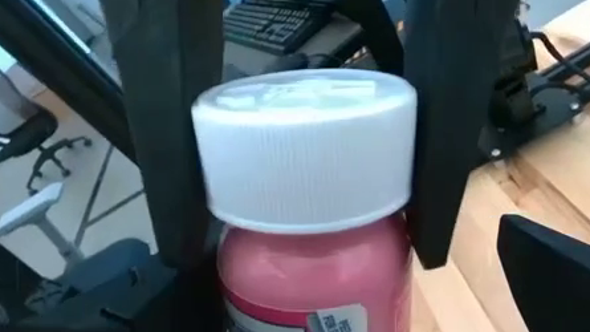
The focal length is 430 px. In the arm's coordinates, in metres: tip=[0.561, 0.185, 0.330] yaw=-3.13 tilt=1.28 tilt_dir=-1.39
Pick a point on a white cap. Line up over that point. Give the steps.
White cap: at (306, 141)
Going straight down, the gripper lands at: (376, 229)
Error right in the image ≈ 0.010 m, ignoring height (the point only appears left of the landing spot because of the viewpoint)
Error up in the image ≈ -0.023 m, ignoring height (the point only appears above the landing spot because of the viewpoint)
Image right, in the arm's axes = (cos(yaw), sin(yaw)) = (cos(-3.13), sin(-3.13)) = (-1.000, -0.012)
Image up, in the arm's axes = (-sin(yaw), cos(yaw)) = (0.012, -1.000)
Move = error right * image right + error up * image up = 0.010 * (-1.000, -0.012) + (-0.023) * (0.012, -1.000) = (-0.010, 0.023) m
Target = tip + move = (0.561, 0.185) + (-0.010, 0.023) = (0.551, 0.208) m
Length of the move = sqrt((-0.010)^2 + 0.023^2) = 0.025 m
Lined up before the move (within 0.02 m)? 0.025 >= 0.02, so no
